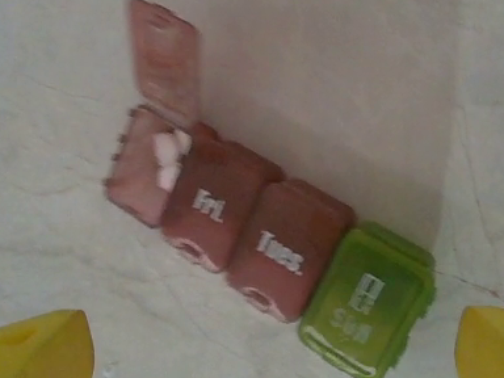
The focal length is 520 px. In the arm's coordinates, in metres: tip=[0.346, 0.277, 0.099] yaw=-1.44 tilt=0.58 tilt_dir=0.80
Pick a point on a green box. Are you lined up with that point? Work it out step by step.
Green box: pixel (368, 305)
Going straight down, the gripper lands at: (349, 259)
Gap right in the picture ≈ 0.004 m
Gap up in the picture ≈ -0.013 m
Picture right, in the arm's axes = (cos(yaw), sin(yaw)) = (cos(-1.44), sin(-1.44)) = (0.130, -0.991)
Picture up, in the arm's axes = (-sin(yaw), cos(yaw)) = (0.991, 0.130)
Move = gap right × picture right + gap up × picture up = 0.004 × (0.130, -0.991) + (-0.013) × (0.991, 0.130) = (-0.012, -0.006) m
Target = tip + move = (0.346, 0.277) + (-0.012, -0.006) = (0.334, 0.271) m
Length of the move = √((-0.012)² + (-0.006)²) = 0.013 m
Lined up (within 0.02 m)? 0.013 < 0.02, so yes
